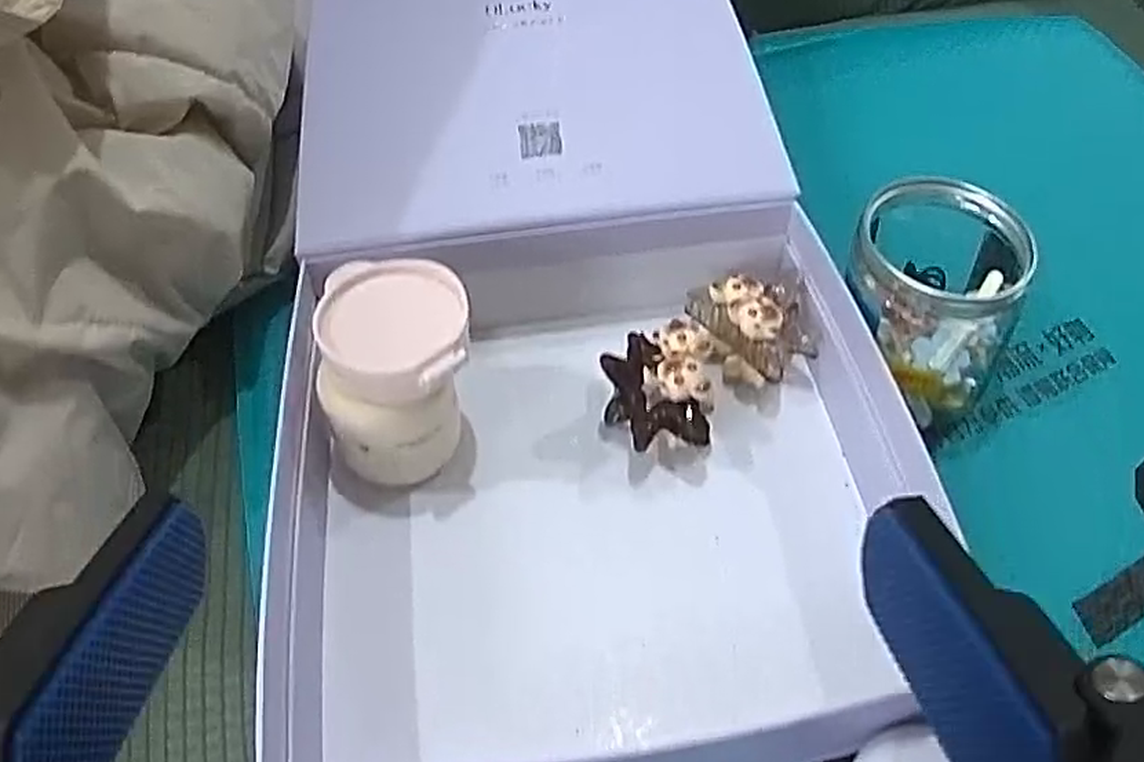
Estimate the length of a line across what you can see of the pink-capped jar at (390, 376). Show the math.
True size: about 9.0 cm
Edge pixels: (390, 261), (390, 489)
Size in the image = 489 - 261 = 228 px
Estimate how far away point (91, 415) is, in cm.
29.5
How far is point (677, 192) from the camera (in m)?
0.364
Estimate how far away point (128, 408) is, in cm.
32.2
